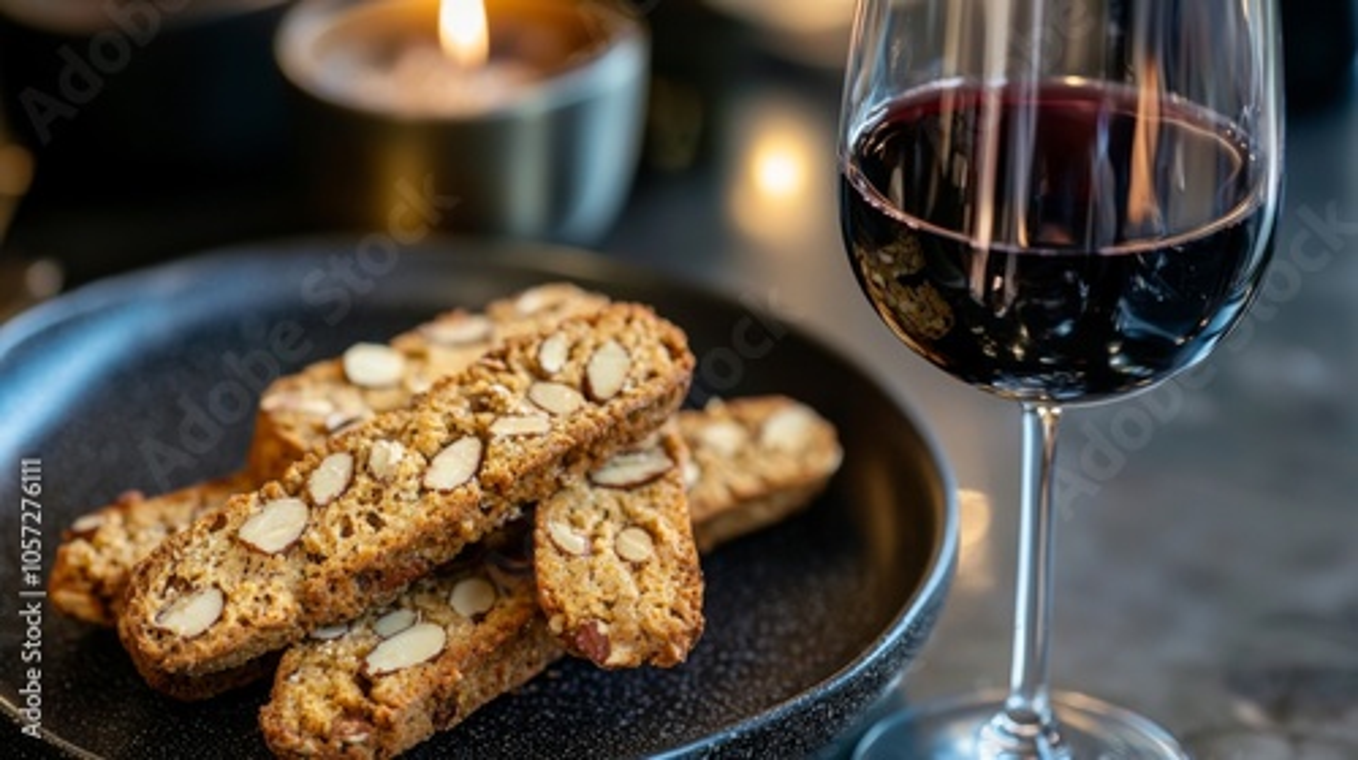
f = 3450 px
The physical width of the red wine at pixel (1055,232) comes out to 7 centimeters.
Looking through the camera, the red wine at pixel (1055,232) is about 55 centimeters away.
